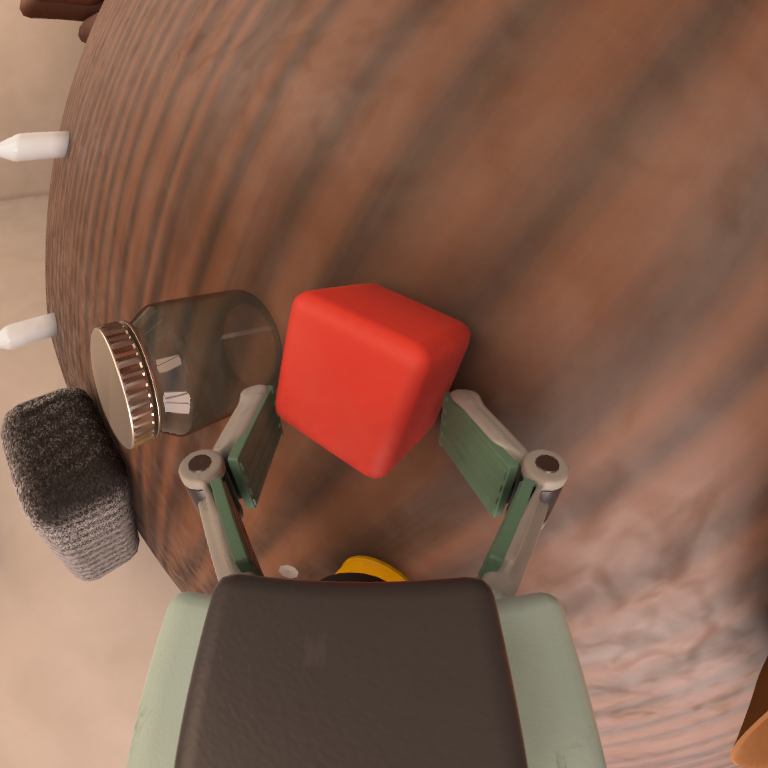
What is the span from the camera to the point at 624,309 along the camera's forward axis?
98 mm

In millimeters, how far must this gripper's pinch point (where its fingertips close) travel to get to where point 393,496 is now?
60

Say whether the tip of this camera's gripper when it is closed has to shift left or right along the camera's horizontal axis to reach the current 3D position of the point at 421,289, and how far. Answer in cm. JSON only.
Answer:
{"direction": "right", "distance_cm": 2.1}

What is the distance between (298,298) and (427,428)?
0.068 meters

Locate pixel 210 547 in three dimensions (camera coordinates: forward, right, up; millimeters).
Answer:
(78, -46, -43)

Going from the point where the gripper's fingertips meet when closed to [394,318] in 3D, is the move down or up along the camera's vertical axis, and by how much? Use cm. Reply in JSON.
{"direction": "up", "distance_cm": 3.4}

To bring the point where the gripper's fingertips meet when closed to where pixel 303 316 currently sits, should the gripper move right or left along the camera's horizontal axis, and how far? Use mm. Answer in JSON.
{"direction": "left", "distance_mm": 19}

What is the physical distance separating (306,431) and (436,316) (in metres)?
0.060

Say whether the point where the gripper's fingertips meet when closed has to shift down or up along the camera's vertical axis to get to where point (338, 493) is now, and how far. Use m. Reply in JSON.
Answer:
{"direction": "down", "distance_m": 0.050}

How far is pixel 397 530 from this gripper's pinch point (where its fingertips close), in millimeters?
82

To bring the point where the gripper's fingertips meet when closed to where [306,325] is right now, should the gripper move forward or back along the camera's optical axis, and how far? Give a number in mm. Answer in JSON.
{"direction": "back", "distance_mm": 32}

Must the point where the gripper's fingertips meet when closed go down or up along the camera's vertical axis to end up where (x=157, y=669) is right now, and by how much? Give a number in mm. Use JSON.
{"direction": "down", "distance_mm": 31}

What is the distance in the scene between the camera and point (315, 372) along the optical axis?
0.107m

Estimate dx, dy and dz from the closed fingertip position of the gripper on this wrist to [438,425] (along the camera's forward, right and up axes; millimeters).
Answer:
(14, 29, -4)

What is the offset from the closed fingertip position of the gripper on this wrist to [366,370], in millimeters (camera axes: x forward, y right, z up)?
(-38, 1, 18)

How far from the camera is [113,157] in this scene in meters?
0.259

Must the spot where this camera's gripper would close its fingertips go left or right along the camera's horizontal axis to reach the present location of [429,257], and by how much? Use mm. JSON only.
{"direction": "right", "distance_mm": 23}

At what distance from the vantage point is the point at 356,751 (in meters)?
0.017

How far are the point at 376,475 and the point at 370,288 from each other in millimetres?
68

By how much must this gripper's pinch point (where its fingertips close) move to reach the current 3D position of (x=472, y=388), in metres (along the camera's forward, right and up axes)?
(0.001, 0.041, 0.012)
